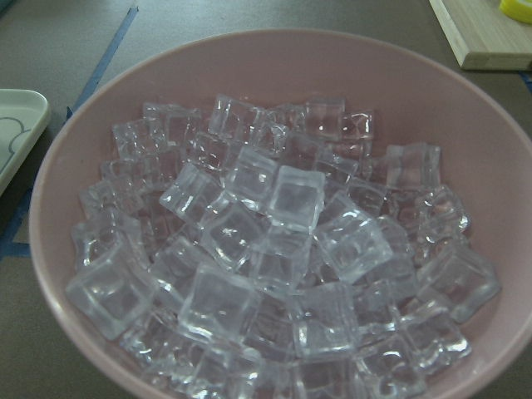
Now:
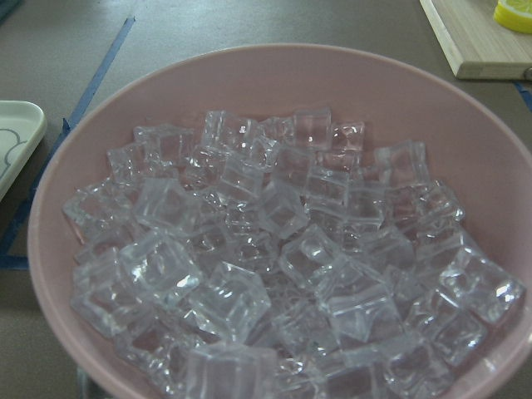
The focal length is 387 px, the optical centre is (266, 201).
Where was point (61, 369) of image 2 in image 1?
[67, 355]
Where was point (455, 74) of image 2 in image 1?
[461, 64]
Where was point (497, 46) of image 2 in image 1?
[503, 36]
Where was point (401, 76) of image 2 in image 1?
[411, 61]
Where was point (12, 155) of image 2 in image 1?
[16, 144]
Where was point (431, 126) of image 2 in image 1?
[441, 112]
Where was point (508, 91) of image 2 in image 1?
[514, 82]
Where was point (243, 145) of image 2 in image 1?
[251, 130]
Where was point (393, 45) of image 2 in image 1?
[398, 35]
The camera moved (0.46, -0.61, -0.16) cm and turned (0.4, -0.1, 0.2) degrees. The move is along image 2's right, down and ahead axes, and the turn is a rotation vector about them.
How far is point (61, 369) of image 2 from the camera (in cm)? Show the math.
In image 1: (67, 355)
Lens distortion: small
Corrected for the turn = (67, 355) rotated by (-0.4, 0.1, -0.2) degrees = (68, 359)
Shift in y = 359 − 369 = -10 px
Pixels from centre = 359 − 201 = 158 px
Depth = (focal length × move down − pixels from centre × move ahead) ÷ shift = (387 × (-0.61) − 158 × (-0.16)) ÷ (-10) = (-236.07 − (-25.28)) ÷ (-10) = -210.79 ÷ (-10) = 21.1 cm
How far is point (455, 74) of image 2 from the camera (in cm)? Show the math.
In image 1: (461, 64)
Lens distortion: small
Corrected for the turn = (461, 64) rotated by (-0.4, 0.1, -0.2) degrees = (461, 66)
Shift in y = 66 − 74 = -8 px, too small to triangulate
Depth ≈ 36.4 cm
